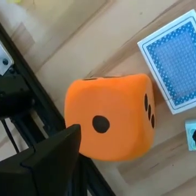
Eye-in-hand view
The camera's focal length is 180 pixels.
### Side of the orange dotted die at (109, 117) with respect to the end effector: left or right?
left

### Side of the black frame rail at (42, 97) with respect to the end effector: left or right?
left

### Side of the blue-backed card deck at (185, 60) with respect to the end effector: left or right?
right

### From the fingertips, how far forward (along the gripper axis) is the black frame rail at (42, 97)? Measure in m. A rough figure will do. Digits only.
0.15

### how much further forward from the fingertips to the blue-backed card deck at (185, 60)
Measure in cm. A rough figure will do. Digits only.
9

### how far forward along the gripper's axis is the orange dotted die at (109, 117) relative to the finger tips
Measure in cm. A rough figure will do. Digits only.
5

